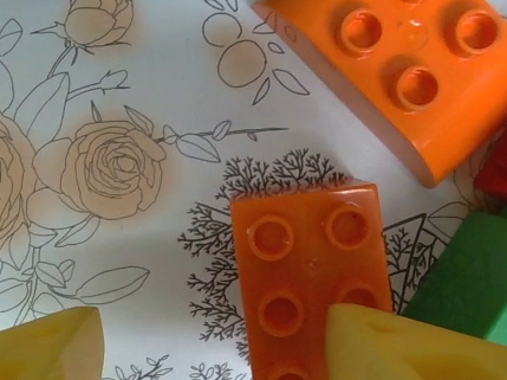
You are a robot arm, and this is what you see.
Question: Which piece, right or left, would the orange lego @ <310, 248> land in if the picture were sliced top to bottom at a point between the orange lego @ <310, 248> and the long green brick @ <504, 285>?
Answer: Left.

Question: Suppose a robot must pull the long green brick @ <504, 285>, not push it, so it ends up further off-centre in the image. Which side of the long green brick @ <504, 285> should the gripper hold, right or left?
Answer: Right.

